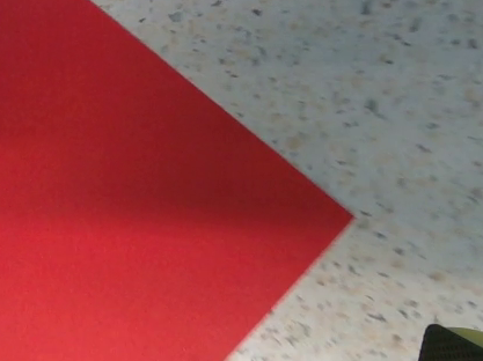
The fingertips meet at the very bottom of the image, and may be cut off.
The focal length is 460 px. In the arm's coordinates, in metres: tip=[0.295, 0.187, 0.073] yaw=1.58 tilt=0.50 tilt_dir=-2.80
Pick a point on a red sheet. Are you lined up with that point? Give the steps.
Red sheet: at (35, 188)
Where the gripper would land: (236, 287)
Offset right in the image ≈ -0.074 m
Offset up in the image ≈ 0.036 m
Image right, in the arm's axes = (cos(yaw), sin(yaw)) = (cos(1.58), sin(1.58)) = (-0.009, 1.000)
Image up, in the arm's axes = (-sin(yaw), cos(yaw)) = (-1.000, -0.009)
Move = offset right × image right + offset up × image up = -0.074 × (-0.009, 1.000) + 0.036 × (-1.000, -0.009) = (-0.035, -0.074) m
Target = tip + move = (0.295, 0.187) + (-0.035, -0.074) = (0.260, 0.113) m
Length of the move = √((-0.035)² + (-0.074)²) = 0.082 m
Lined up (within 0.02 m)? 0.082 ≥ 0.02, so no
